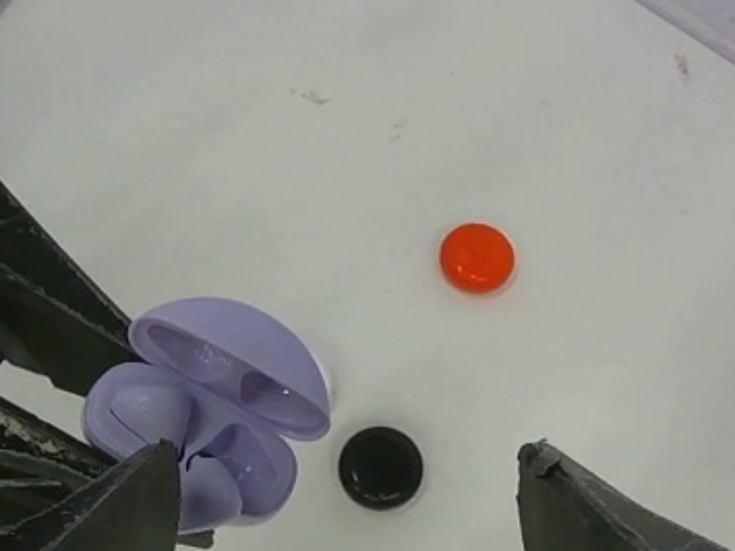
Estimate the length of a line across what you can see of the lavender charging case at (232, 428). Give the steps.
True span ≈ 4.3 cm
Endpoints: (129, 363), (297, 469)
Apparent span = √((297 - 129)² + (469 - 363)²) = 199 px
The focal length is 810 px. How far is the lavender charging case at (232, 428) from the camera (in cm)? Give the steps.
Distance = focal length × true span / apparent span = 810 × 4.3 / 199 = 17.5 cm
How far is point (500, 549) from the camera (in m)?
0.46
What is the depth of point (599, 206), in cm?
57.1
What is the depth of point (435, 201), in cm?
56.1
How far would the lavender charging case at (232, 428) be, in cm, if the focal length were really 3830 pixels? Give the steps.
Distance = focal length × true span / apparent span = 3830 × 4.3 / 199 = 82.8 cm
